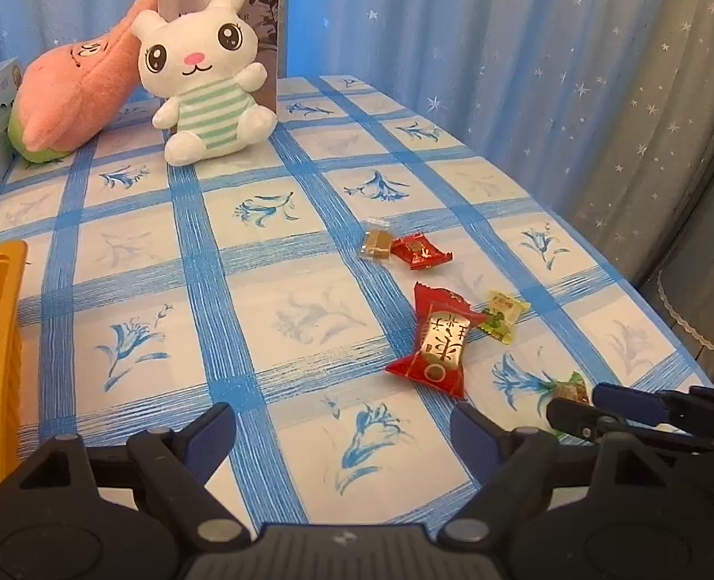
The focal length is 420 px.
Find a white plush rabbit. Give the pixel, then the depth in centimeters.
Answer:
(207, 91), 35.7 centimeters

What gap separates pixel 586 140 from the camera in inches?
33.86

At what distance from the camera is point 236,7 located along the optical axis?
352 millimetres

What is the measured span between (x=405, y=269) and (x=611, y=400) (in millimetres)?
179

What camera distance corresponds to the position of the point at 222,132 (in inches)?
15.01

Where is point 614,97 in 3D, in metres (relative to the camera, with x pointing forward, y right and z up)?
(0.789, 0.609, 0.461)

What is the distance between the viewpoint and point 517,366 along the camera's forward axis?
0.881 ft

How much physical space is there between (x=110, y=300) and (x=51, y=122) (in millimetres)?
239

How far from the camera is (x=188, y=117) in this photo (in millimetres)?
366

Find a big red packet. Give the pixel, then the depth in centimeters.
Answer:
[437, 342], 24.0 centimeters

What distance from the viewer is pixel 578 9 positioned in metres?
0.626

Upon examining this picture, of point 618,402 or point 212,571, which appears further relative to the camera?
point 618,402

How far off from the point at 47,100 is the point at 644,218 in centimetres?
132.6

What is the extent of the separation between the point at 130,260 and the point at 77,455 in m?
0.256

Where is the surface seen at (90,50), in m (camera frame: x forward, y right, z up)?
(0.368, -0.312, 0.291)

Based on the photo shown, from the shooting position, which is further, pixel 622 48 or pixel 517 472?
pixel 622 48

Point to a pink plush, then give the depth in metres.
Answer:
(78, 97), 0.354 metres

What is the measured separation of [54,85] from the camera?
336 millimetres

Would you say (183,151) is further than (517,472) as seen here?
Yes

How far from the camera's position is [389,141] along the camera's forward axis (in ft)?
1.557

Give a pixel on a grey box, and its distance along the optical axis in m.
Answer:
[264,12], 0.388 m
